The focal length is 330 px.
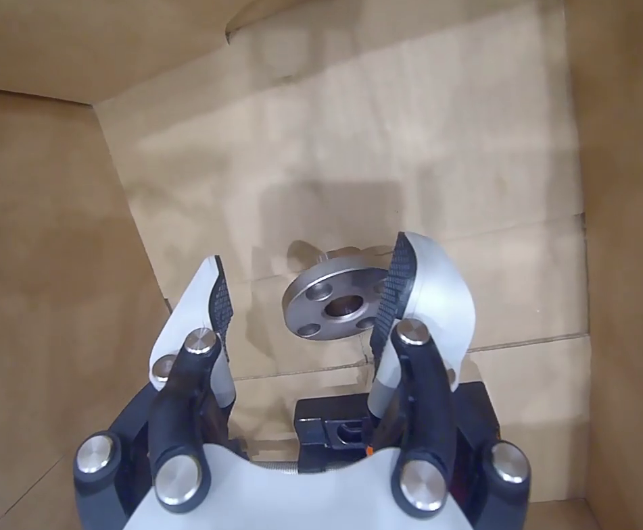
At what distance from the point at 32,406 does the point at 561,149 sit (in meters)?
0.249

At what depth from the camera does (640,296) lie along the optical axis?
12.8 cm

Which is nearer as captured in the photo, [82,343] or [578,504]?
[82,343]

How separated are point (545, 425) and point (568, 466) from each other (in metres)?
0.035

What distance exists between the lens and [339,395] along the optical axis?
0.210 m

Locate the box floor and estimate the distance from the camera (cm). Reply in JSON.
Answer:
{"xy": [472, 164], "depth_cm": 15.5}

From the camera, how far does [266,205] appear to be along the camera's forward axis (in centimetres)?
17.4

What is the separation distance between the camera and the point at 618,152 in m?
0.120

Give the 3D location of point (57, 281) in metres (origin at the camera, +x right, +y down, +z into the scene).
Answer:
(-0.118, 0.009, 0.140)

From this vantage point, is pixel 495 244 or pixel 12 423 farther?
pixel 495 244

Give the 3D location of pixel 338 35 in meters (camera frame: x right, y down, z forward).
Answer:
(0.008, -0.104, 0.142)

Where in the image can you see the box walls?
[11, 217]

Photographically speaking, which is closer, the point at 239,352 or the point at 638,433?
the point at 638,433

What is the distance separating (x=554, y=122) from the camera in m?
0.143

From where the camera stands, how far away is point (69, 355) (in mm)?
141

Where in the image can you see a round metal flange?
[329, 303]

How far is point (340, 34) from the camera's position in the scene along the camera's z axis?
141 mm

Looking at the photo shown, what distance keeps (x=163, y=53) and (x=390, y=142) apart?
115mm

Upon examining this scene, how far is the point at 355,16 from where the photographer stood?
138mm

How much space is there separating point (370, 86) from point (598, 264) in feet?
0.436
